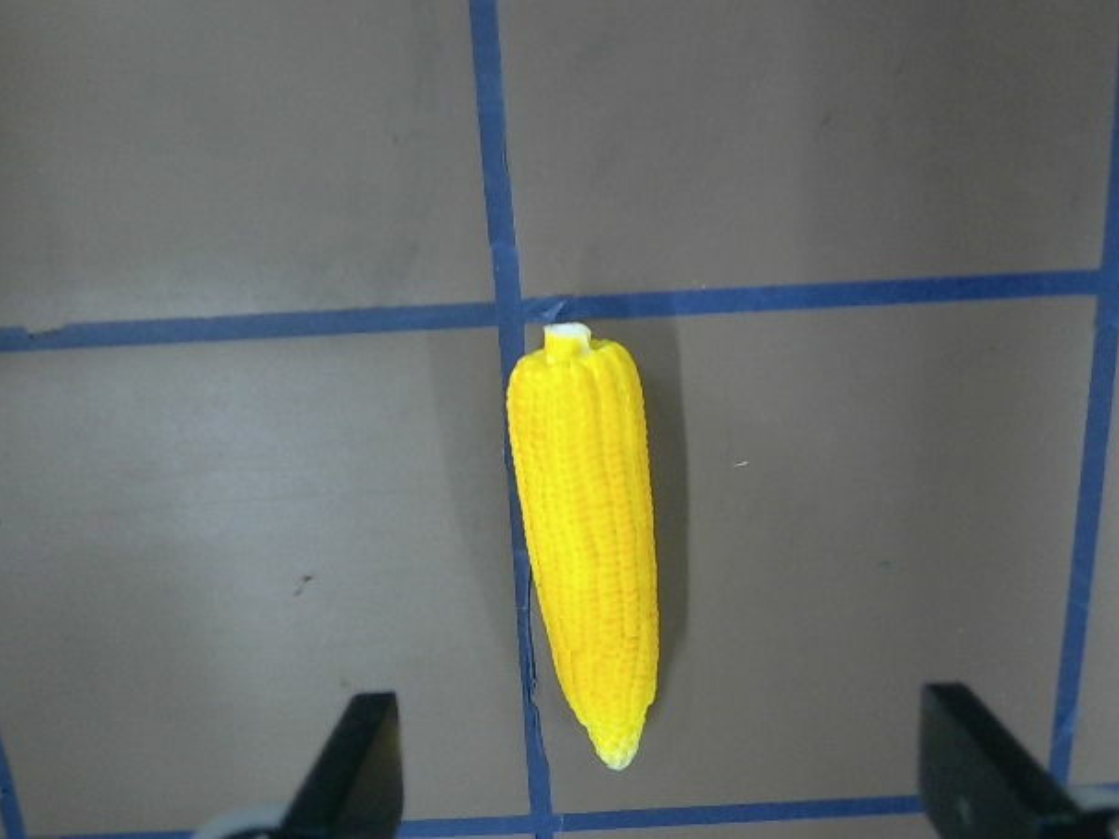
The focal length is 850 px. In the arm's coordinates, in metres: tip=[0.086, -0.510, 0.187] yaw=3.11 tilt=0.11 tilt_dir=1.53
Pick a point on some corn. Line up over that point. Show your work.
Corn: at (589, 547)
Where the gripper would land: (625, 476)
Gap right in the picture ≈ -0.013 m
Gap up in the picture ≈ -0.025 m
Picture right, in the arm's axes = (cos(yaw), sin(yaw)) = (cos(3.11), sin(3.11)) = (-1.000, 0.032)
Picture up, in the arm's axes = (-sin(yaw), cos(yaw)) = (-0.032, -1.000)
Move = gap right · picture right + gap up · picture up = -0.013 · (-1.000, 0.032) + (-0.025) · (-0.032, -1.000) = (0.014, 0.025) m
Goal = tip + move = (0.086, -0.510) + (0.014, 0.025) = (0.100, -0.485) m
Length of the move = √(0.014² + 0.025²) = 0.029 m
Lined up before the move (within 0.02 m)? 0.029 ≥ 0.02, so no
